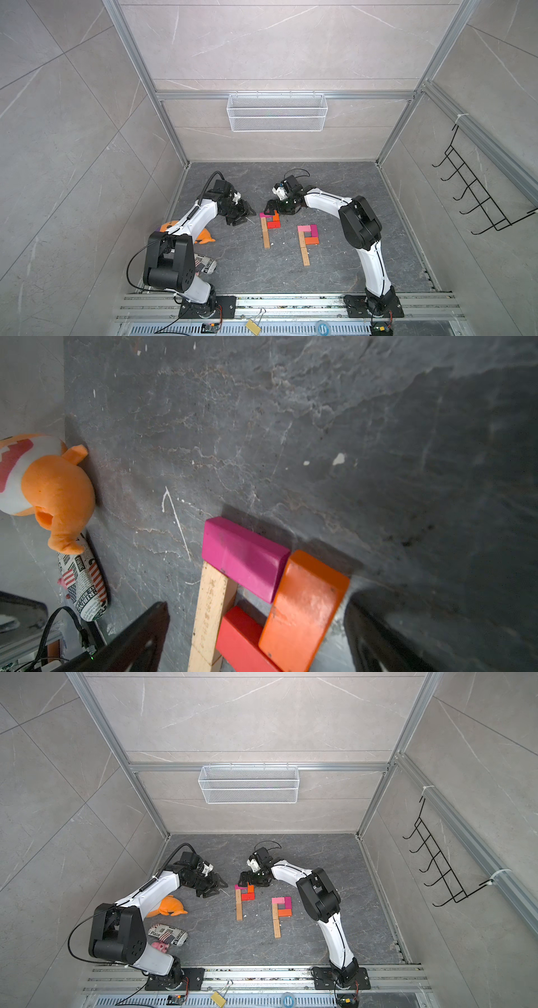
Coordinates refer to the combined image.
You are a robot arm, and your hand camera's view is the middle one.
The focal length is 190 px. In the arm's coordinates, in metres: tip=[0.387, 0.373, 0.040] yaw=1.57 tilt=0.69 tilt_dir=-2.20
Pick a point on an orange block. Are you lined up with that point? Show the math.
Orange block: at (303, 609)
Spot straight below the gripper: (271, 600)
Offset right in the image ≈ 0.018 m
Offset up in the image ≈ 0.002 m
Image right, in the arm's axes = (cos(yaw), sin(yaw)) = (cos(1.57), sin(1.57)) = (0.001, 1.000)
Image up, in the arm's axes = (-sin(yaw), cos(yaw)) = (-1.000, 0.001)
Move = offset right * image right + offset up * image up = 0.018 * (0.001, 1.000) + 0.002 * (-1.000, 0.001) = (-0.002, 0.018) m
Target = tip + move = (0.387, 0.373) + (-0.002, 0.018) = (0.385, 0.391) m
Length of the move = sqrt((-0.002)^2 + 0.018^2) = 0.018 m
Lined up (within 0.02 m)? 0.018 < 0.02, so yes
